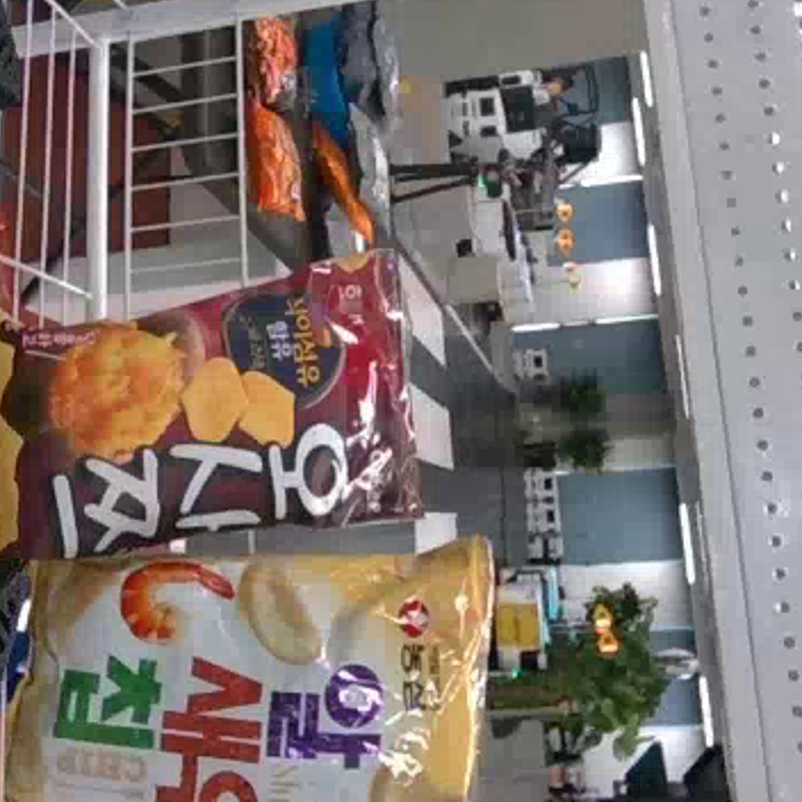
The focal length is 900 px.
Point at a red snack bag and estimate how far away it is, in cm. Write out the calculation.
Position in the image: (251, 408)
Opposite edges: (15, 430), (404, 383)
Size in pixels = √((404 − 15)² + (430 − 383)²) = 392 px
True size ≈ 20.8 cm
Distance from the camera = focal length × true size ÷ size in pixels = 900 × 20.8 ÷ 392 = 47.8 cm
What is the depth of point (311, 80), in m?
1.698
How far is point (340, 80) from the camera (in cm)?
172.7
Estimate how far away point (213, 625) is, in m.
0.431
